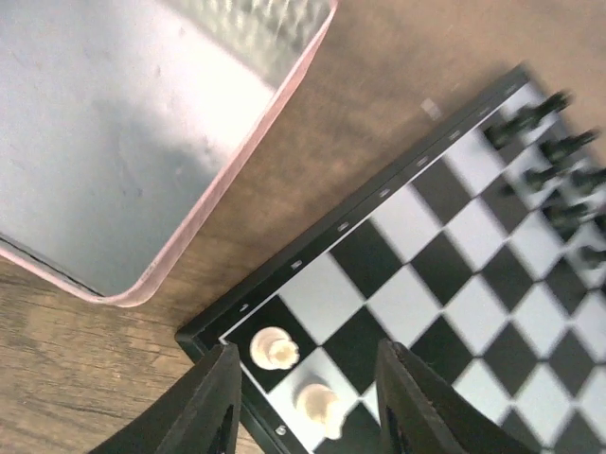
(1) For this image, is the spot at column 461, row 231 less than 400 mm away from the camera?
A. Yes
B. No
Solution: A
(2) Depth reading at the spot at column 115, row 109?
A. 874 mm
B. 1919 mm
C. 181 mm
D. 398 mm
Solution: C
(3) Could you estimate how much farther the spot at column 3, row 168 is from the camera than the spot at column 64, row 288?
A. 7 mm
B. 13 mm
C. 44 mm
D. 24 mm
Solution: C
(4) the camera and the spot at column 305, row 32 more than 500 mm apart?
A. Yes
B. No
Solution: B
